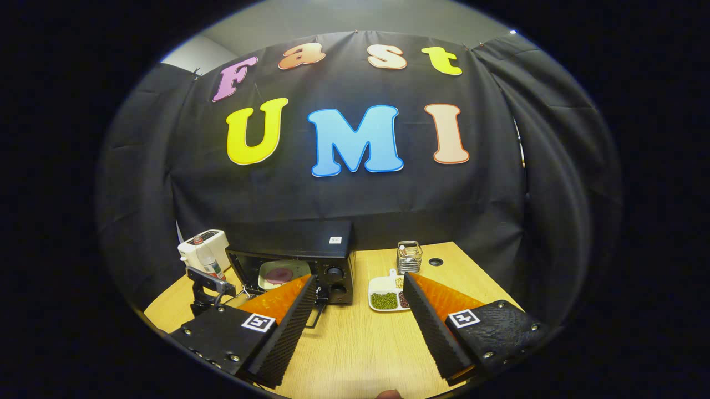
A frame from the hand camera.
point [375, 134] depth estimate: 63.8 centimeters.
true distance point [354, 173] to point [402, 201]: 22.7 centimeters.
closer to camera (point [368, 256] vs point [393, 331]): Point [393, 331].
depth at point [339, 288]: 34.4 centimeters.
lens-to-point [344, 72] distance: 59.2 centimeters.
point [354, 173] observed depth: 67.7 centimeters.
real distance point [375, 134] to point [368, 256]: 52.6 centimeters.
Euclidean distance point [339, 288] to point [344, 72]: 91.7 centimeters.
